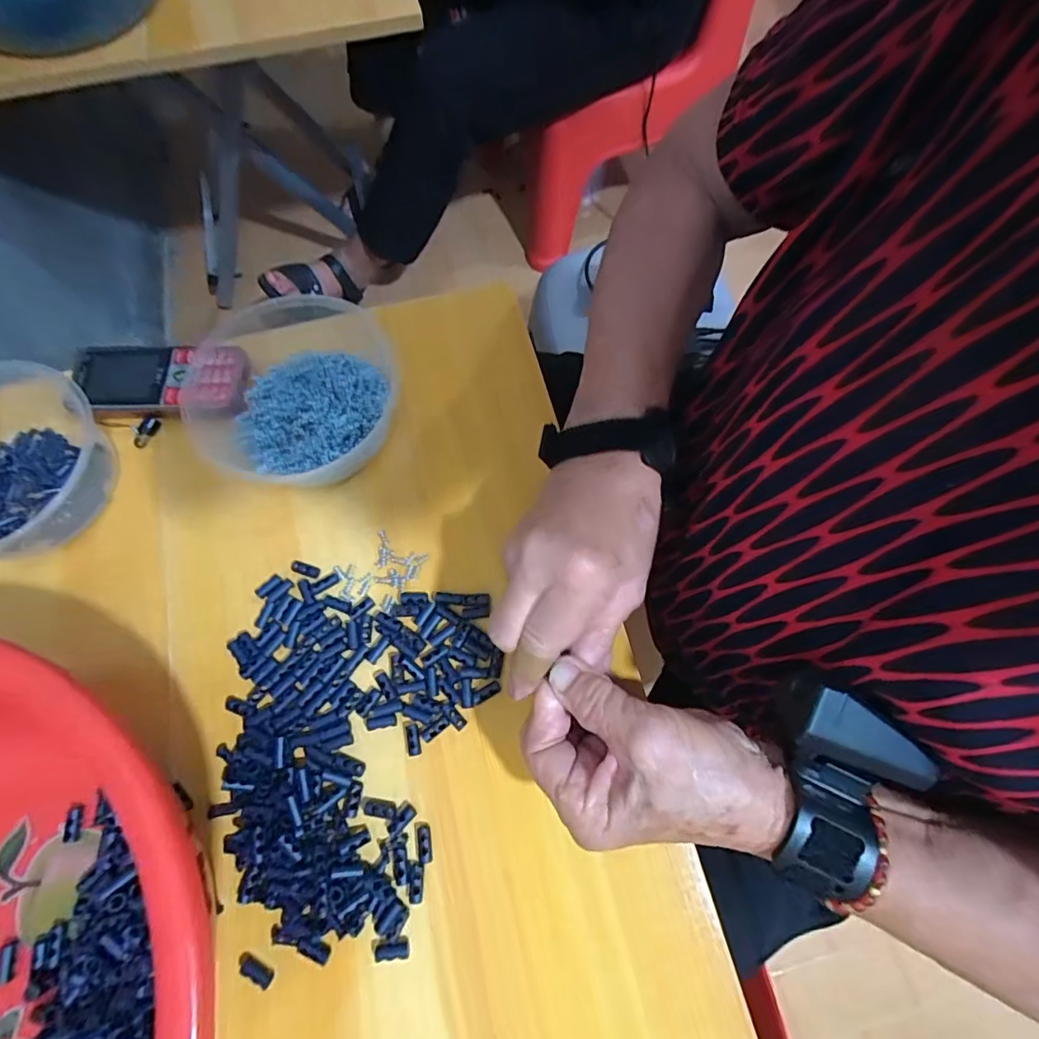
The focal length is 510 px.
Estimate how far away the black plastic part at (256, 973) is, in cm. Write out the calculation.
Edge pixels: (239, 958), (272, 982)
Real size across the line of sight ~ 2.3 cm
Apparent size = sqrt((272 - 239)**2 + (982 - 958)**2) = 41 px
Depth = focal length * real size / apparent size = 510 * 2.3 / 41 = 28.6 cm
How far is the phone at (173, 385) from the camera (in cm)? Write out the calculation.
Edge pixels: (73, 377), (251, 377)
Real size across the line of sight ~ 13.7 cm
Apparent size = 251 - 73 = 178 px
Depth = focal length * real size / apparent size = 510 * 13.7 / 178 = 39.3 cm
